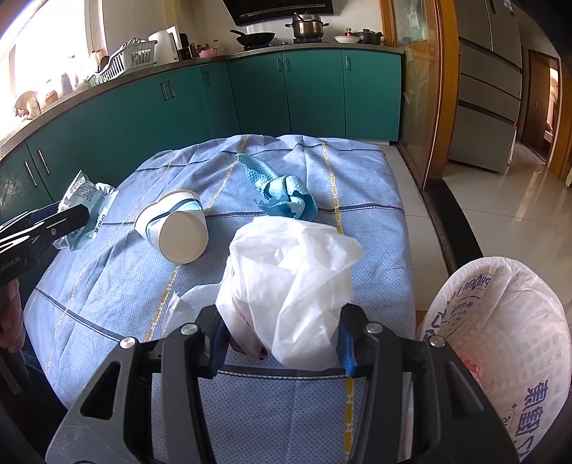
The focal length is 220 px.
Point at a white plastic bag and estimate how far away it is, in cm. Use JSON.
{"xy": [286, 287], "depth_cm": 8.4}
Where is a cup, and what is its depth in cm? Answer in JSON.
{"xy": [173, 224], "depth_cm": 17.6}
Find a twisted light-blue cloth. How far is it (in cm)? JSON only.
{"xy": [286, 195], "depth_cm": 22.5}
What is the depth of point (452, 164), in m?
1.24
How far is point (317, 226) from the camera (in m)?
0.10
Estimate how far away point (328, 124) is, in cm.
149.7
